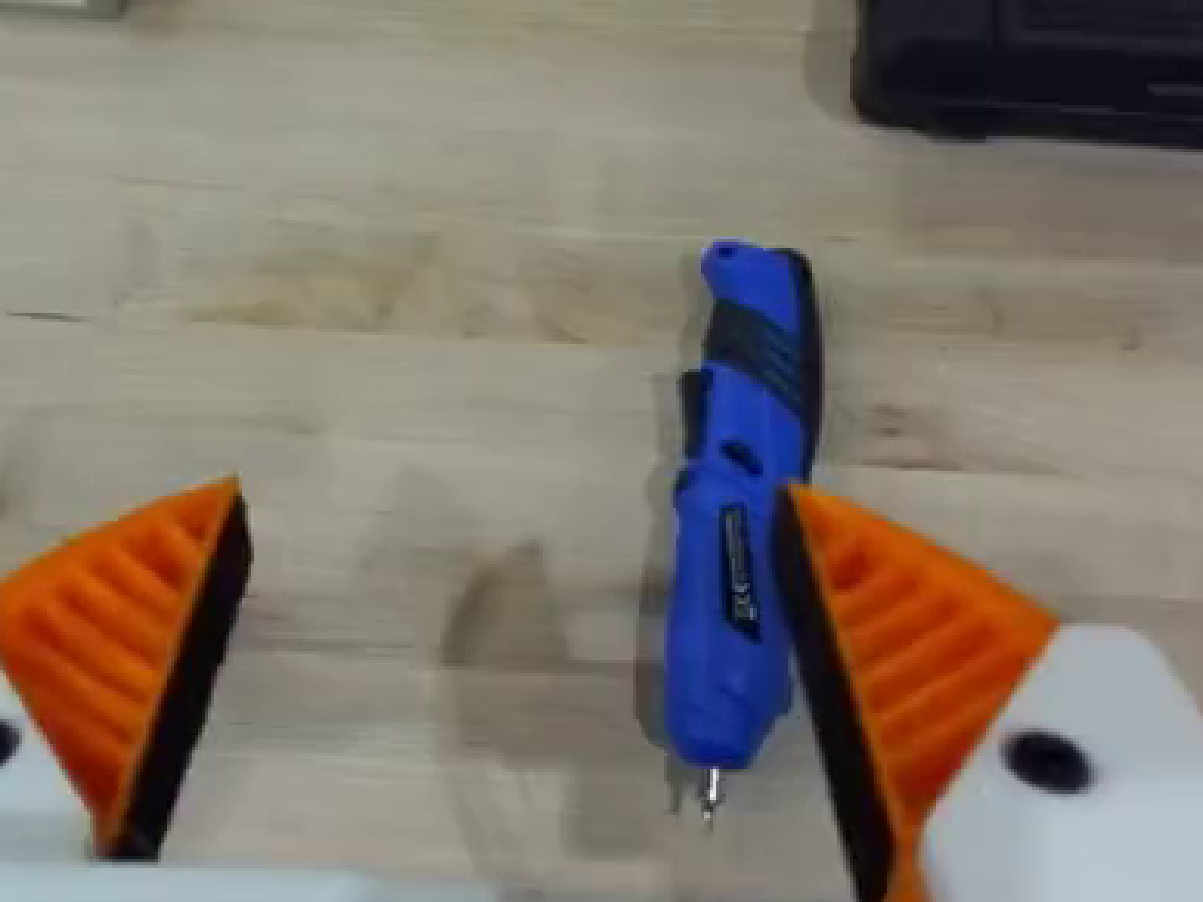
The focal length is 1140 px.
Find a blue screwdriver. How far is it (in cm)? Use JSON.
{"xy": [751, 395], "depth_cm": 43.3}
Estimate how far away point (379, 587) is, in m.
0.467
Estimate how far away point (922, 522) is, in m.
0.457
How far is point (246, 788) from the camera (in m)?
0.456
